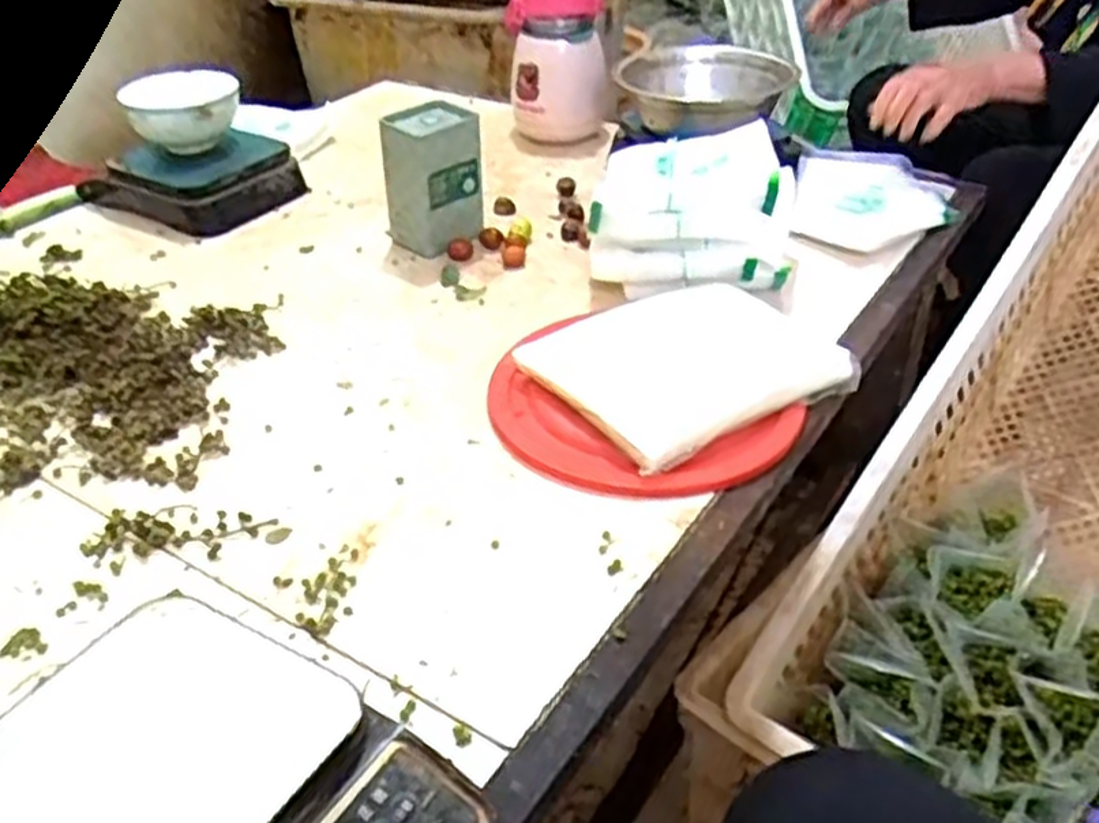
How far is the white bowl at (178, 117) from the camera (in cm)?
103.9
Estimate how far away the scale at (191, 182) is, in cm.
103.8
